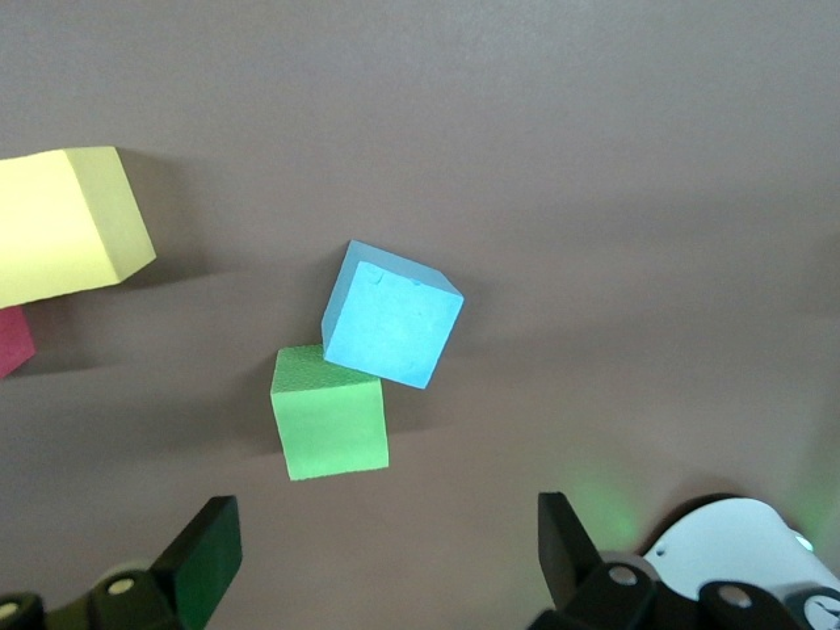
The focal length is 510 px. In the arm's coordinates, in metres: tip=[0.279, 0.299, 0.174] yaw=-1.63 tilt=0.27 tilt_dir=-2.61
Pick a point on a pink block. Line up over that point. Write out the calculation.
Pink block: at (16, 340)
Going straight down, the gripper lands at: (366, 355)
Gap right in the image ≈ -0.194 m
Gap up in the image ≈ 0.007 m
Image right, in the arm's axes = (cos(yaw), sin(yaw)) = (cos(-1.63), sin(-1.63)) = (-0.059, -0.998)
Image up, in the arm's axes = (-sin(yaw), cos(yaw)) = (0.998, -0.059)
Move = gap right × image right + gap up × image up = -0.194 × (-0.059, -0.998) + 0.007 × (0.998, -0.059) = (0.018, 0.193) m
Goal = tip + move = (0.279, 0.299) + (0.018, 0.193) = (0.297, 0.492) m
Distance to move = √(0.018² + 0.193²) = 0.194 m
Lined up to begin with (within 0.02 m)? 0.194 ≥ 0.02, so no
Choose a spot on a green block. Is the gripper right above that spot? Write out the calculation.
Green block: at (328, 406)
Going straight down, the gripper lands at: (366, 355)
Gap right in the image ≈ -0.022 m
Gap up in the image ≈ -0.027 m
Image right, in the arm's axes = (cos(yaw), sin(yaw)) = (cos(-1.63), sin(-1.63)) = (-0.059, -0.998)
Image up, in the arm's axes = (-sin(yaw), cos(yaw)) = (0.998, -0.059)
Move = gap right × image right + gap up × image up = -0.022 × (-0.059, -0.998) + (-0.027) × (0.998, -0.059) = (-0.026, 0.024) m
Goal = tip + move = (0.279, 0.299) + (-0.026, 0.024) = (0.253, 0.323) m
Distance to move = √((-0.026)² + 0.024²) = 0.035 m
Lined up (within 0.02 m)? 0.035 ≥ 0.02, so no
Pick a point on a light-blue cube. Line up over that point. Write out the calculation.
Light-blue cube: at (391, 309)
Going straight down, the gripper lands at: (366, 355)
Gap right in the image ≈ 0.015 m
Gap up in the image ≈ 0.025 m
Image right, in the arm's axes = (cos(yaw), sin(yaw)) = (cos(-1.63), sin(-1.63)) = (-0.059, -0.998)
Image up, in the arm's axes = (-sin(yaw), cos(yaw)) = (0.998, -0.059)
Move = gap right × image right + gap up × image up = 0.015 × (-0.059, -0.998) + 0.025 × (0.998, -0.059) = (0.024, -0.016) m
Goal = tip + move = (0.279, 0.299) + (0.024, -0.016) = (0.303, 0.283) m
Distance to move = √(0.024² + (-0.016)²) = 0.029 m
Lined up to begin with (within 0.02 m)? 0.029 ≥ 0.02, so no
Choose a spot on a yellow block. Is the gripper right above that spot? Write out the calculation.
Yellow block: at (74, 235)
Going straight down, the gripper lands at: (366, 355)
Gap right in the image ≈ -0.130 m
Gap up in the image ≈ 0.070 m
Image right, in the arm's axes = (cos(yaw), sin(yaw)) = (cos(-1.63), sin(-1.63)) = (-0.059, -0.998)
Image up, in the arm's axes = (-sin(yaw), cos(yaw)) = (0.998, -0.059)
Move = gap right × image right + gap up × image up = -0.130 × (-0.059, -0.998) + 0.070 × (0.998, -0.059) = (0.078, 0.126) m
Goal = tip + move = (0.279, 0.299) + (0.078, 0.126) = (0.357, 0.425) m
Distance to move = √(0.078² + 0.126²) = 0.148 m
Lined up (within 0.02 m)? 0.148 ≥ 0.02, so no
